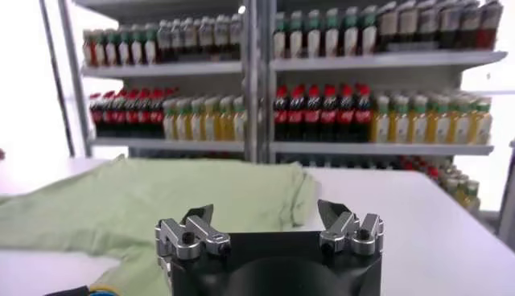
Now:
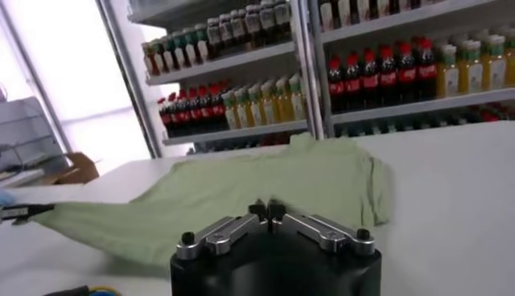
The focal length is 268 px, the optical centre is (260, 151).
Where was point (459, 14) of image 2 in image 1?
[397, 71]
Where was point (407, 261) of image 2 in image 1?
out of view
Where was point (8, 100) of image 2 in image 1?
out of view
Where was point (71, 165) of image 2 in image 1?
out of view
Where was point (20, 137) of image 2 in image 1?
out of view
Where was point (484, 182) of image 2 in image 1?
[380, 233]
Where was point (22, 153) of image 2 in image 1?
out of view
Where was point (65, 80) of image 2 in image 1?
out of view
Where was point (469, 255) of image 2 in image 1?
out of view
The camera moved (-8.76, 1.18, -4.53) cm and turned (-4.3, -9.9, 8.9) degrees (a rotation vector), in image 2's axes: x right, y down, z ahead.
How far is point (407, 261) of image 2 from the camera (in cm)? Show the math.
In image 1: out of view, so can't triangulate
Depth ≈ 31.4 cm
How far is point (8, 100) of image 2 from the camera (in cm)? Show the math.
In image 1: out of view, so can't triangulate
Depth ≈ 271.1 cm
